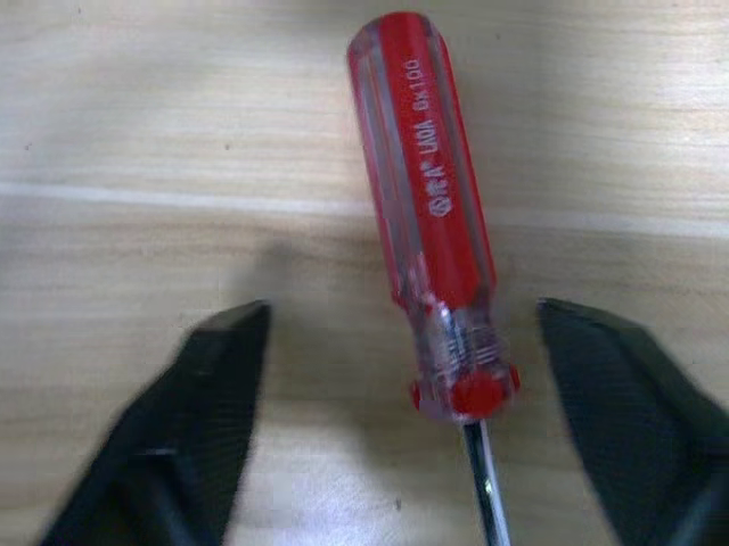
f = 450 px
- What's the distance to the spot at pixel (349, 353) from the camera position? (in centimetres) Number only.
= 10.6
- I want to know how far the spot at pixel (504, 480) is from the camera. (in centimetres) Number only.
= 9.9
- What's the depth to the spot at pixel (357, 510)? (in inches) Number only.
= 4.0
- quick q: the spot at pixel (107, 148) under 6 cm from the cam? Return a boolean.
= False
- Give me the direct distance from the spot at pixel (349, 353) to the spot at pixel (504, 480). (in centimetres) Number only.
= 4.5
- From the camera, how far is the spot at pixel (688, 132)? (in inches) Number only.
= 4.4
